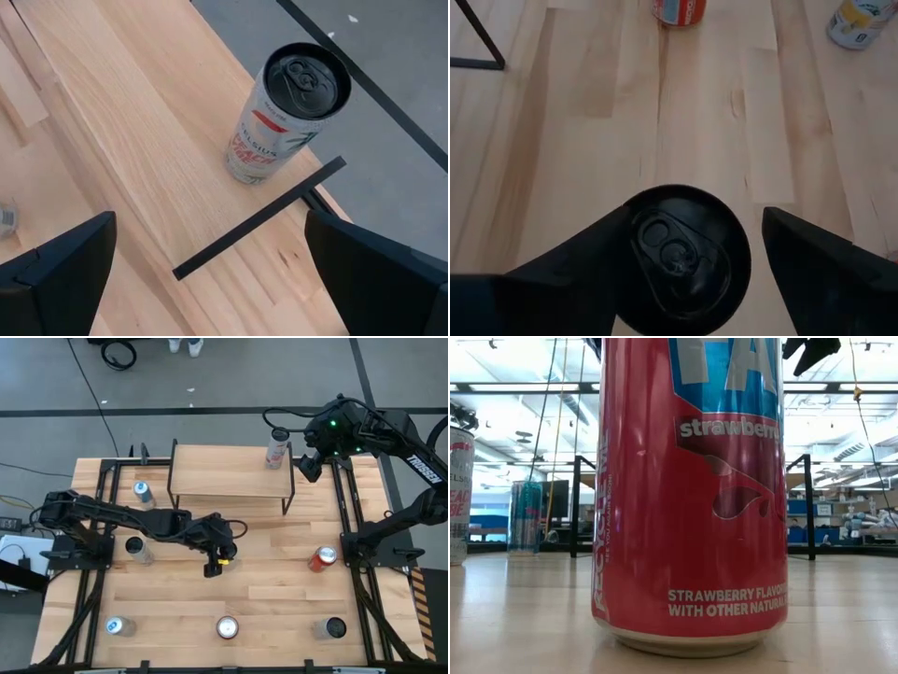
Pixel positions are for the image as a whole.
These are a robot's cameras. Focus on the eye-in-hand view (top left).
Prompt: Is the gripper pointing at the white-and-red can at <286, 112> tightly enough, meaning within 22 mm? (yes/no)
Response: no

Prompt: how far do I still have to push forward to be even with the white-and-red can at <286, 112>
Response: around 0.083 m

